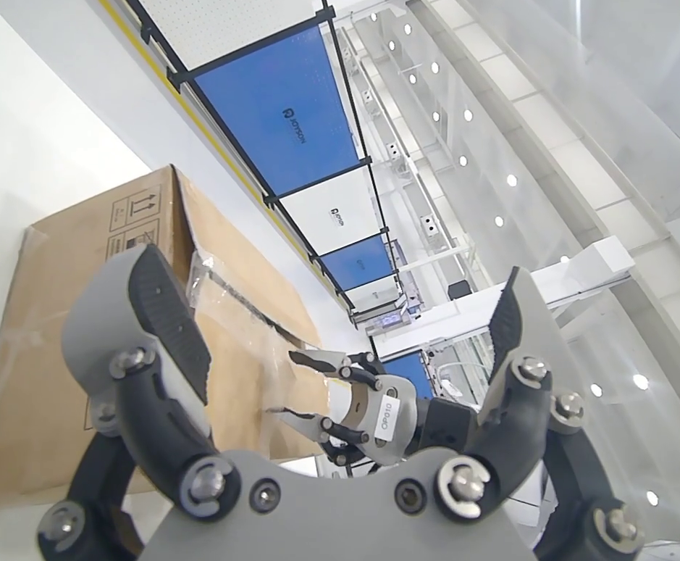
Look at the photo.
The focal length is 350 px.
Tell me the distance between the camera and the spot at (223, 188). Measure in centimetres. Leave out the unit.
251

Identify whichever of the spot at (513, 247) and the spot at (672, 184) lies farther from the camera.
spot at (513, 247)

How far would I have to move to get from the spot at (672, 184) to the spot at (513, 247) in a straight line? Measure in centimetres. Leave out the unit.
279

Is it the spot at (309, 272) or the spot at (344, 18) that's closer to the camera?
spot at (309, 272)

